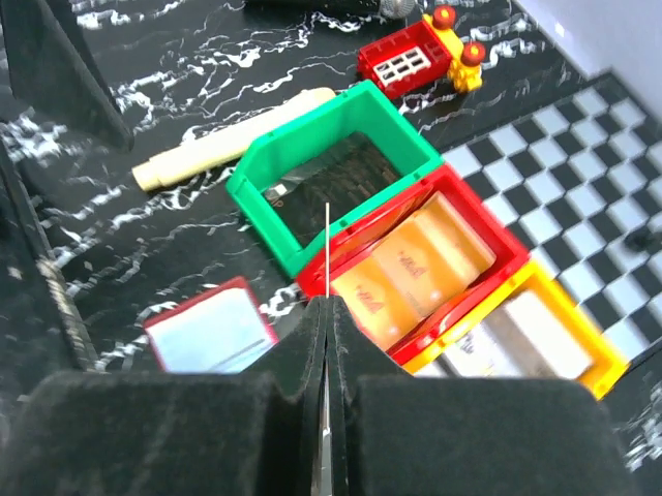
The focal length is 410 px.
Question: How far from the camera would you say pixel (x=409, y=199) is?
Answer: 37.8 centimetres

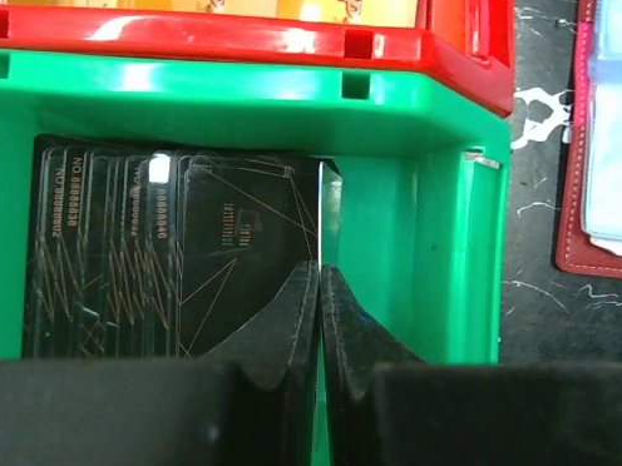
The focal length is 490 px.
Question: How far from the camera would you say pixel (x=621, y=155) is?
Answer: 18.5 centimetres

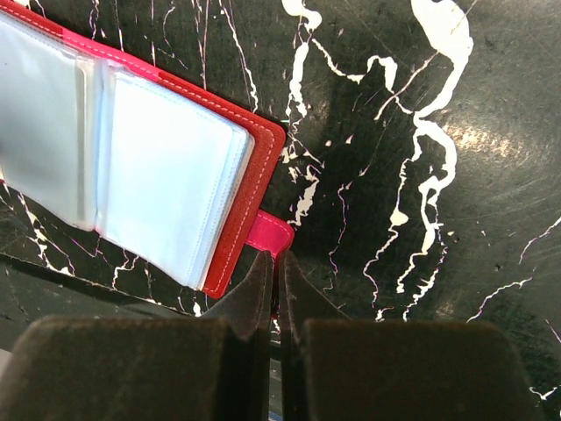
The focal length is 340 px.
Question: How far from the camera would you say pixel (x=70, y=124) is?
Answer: 15.5 centimetres

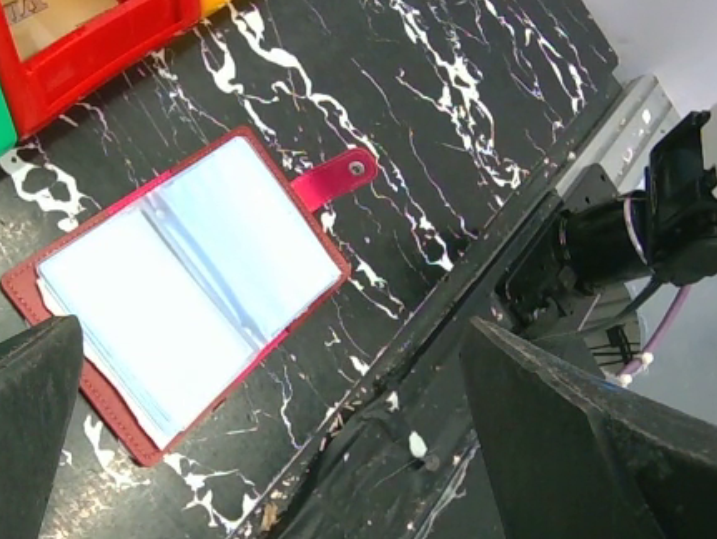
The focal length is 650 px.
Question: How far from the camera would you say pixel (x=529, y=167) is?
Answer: 52.8 centimetres

